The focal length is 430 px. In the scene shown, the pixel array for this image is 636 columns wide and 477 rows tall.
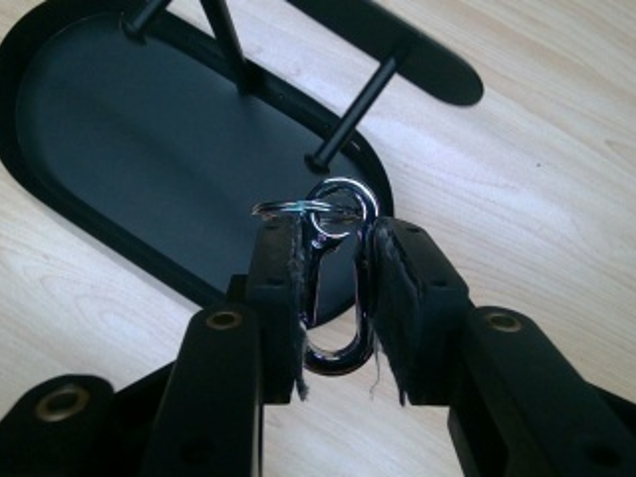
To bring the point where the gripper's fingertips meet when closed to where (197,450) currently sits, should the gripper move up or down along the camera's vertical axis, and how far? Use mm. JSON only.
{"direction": "down", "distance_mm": 17}

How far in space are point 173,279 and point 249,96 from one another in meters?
0.14

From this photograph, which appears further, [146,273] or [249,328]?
[146,273]

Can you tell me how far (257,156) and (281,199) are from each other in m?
0.04

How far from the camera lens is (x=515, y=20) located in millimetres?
321

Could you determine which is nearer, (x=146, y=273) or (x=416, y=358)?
(x=416, y=358)

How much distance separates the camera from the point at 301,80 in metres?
0.31

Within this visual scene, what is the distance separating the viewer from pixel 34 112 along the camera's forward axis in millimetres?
300

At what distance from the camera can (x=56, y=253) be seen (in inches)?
12.03

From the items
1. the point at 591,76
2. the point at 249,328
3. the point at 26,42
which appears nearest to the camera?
the point at 249,328

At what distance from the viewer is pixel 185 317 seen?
0.31m

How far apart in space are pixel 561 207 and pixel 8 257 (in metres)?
0.40

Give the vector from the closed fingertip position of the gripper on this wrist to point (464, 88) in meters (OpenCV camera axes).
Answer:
(0.036, -0.051, 0.010)

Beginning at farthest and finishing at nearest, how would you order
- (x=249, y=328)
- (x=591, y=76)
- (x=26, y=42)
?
(x=591, y=76) → (x=26, y=42) → (x=249, y=328)

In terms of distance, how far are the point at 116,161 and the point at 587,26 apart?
358 millimetres

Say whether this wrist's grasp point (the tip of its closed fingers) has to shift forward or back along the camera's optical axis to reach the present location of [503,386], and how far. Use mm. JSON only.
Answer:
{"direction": "back", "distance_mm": 53}

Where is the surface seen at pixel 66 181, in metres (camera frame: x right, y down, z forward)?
(-0.182, -0.041, 0.303)

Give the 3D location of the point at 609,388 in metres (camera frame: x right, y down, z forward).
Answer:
(0.206, 0.106, 0.310)

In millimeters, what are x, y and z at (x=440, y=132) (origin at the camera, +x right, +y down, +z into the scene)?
(88, -77, 315)

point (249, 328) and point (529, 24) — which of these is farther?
point (529, 24)

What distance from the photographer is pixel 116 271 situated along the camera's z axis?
306 millimetres

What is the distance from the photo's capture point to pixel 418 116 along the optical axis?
0.32m

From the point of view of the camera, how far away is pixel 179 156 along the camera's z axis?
0.31 m

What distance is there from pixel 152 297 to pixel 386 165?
7.61 inches

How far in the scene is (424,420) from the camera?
306 millimetres

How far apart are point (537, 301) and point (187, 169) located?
0.27m

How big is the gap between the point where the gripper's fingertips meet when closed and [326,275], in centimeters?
19.5
